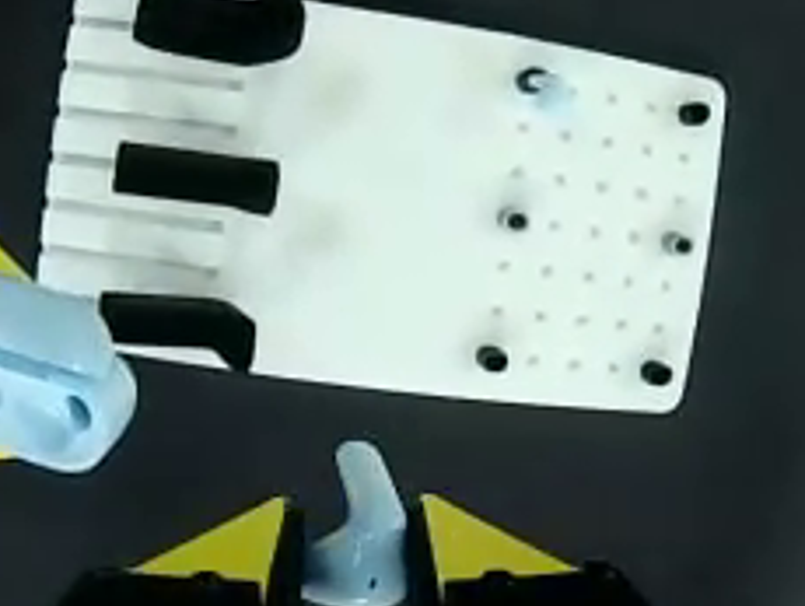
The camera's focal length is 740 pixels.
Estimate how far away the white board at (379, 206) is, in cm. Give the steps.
Physical size ≈ 15.6 cm
Opposite edges: (354, 384), (406, 20)
Size in pixels = √((406 - 354)² + (384 - 20)²) = 368 px
Distance = focal length × physical size / size in pixels = 740 × 15.6 / 368 = 31.4 cm
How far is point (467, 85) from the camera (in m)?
0.308
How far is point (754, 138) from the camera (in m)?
0.330
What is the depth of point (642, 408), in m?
0.325
